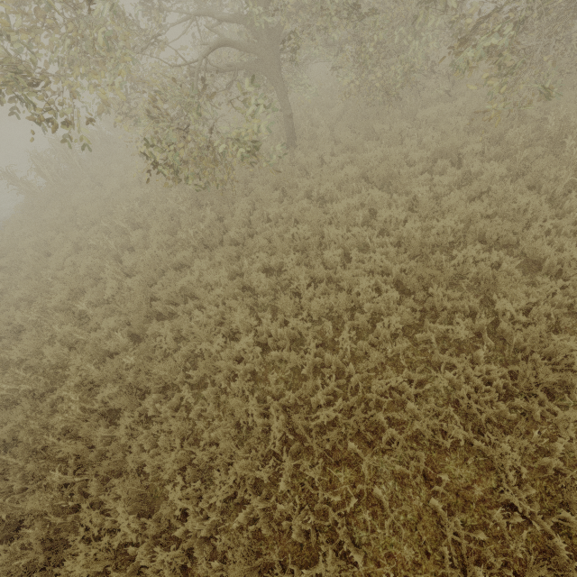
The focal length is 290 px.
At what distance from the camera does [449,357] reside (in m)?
4.86

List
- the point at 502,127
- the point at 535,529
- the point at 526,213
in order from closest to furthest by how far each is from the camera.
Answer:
the point at 535,529 < the point at 526,213 < the point at 502,127

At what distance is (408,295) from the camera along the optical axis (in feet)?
19.8

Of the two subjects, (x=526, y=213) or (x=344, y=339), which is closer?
(x=344, y=339)

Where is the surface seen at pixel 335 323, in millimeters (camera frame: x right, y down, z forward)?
(1001, 734, 6102)

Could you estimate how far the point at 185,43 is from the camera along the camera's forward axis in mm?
29547

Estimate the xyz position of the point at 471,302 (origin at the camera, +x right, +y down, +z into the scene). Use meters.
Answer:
(3.37, 0.26, 5.32)

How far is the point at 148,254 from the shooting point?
27.7 ft

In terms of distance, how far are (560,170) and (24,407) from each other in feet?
43.0

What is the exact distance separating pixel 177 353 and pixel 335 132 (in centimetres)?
895

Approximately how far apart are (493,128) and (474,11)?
2719mm

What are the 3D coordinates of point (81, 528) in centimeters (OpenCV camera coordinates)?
(-329, 382, 459)

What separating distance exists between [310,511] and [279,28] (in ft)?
37.1

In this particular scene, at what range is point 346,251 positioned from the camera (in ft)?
23.6

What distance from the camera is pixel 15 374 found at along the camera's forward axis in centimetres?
706

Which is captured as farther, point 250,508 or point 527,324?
point 527,324

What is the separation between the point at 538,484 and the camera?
3848 mm

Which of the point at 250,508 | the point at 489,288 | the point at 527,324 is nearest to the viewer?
the point at 250,508

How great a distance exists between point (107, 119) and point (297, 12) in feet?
43.0

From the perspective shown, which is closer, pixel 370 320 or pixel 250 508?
pixel 250 508

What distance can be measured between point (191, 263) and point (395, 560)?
7.51 metres

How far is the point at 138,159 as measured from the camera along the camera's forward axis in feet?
45.2

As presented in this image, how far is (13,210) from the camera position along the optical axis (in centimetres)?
1544
